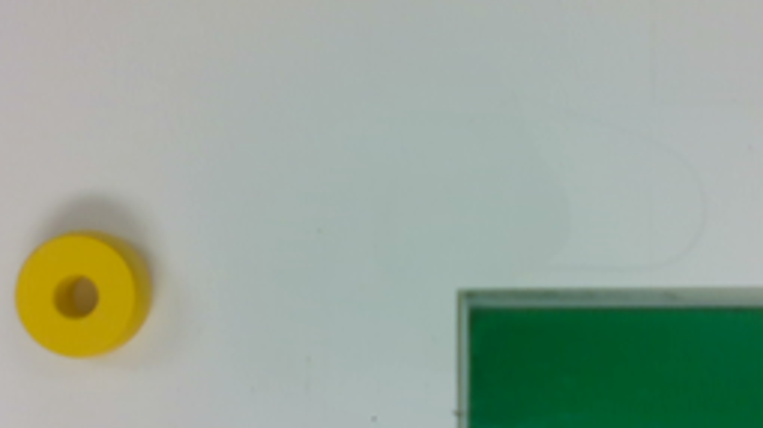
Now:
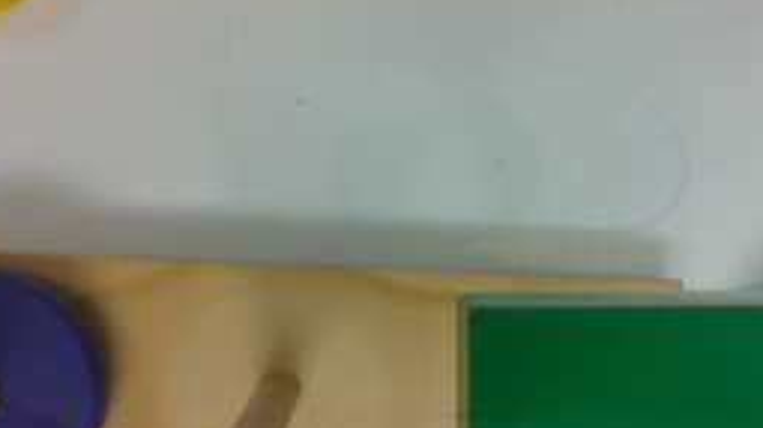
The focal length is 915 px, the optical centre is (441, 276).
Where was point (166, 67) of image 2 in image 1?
[255, 393]
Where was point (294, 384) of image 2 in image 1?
out of view
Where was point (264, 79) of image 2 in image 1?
[343, 401]
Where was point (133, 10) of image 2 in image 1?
[227, 344]
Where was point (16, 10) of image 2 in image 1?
[124, 347]
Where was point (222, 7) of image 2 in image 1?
[306, 339]
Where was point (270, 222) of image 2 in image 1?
out of view
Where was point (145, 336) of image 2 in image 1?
out of view
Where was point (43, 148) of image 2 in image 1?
out of view
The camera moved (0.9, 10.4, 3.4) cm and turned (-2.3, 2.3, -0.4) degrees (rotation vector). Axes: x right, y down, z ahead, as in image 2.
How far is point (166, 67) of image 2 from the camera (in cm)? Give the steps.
Same point in image 1: (255, 393)
Lens distortion: small
Corrected for the turn = (255, 393) rotated by (2.3, -2.3, 0.4) degrees = (217, 355)
Parallax in y = 355 - 67 = 288 px
Pixels from centre = 355 - 276 = 79 px
Depth = (focal length · move down - pixels from centre · move ahead) / parallax = (915 · 10.4 - 79 · 3.4) / 288 = (9516 - 268.6) / 288 = 9247.4 / 288 = 32.1 cm
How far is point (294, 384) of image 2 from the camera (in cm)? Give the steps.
Same point in image 1: out of view, so can't triangulate
Estimated depth ≈ 31.0 cm
